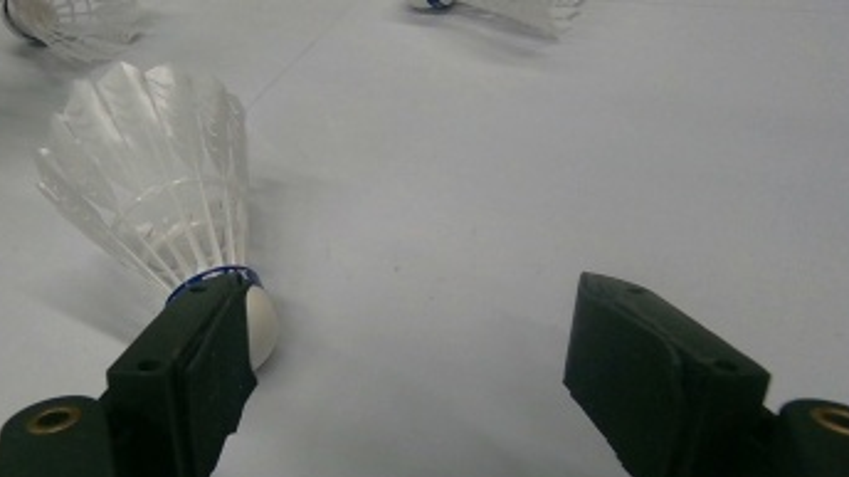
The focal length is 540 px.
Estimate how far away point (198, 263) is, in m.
0.136
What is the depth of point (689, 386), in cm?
6.9
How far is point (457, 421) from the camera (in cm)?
12.7
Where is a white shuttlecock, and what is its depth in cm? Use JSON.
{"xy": [144, 156], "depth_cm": 13.8}
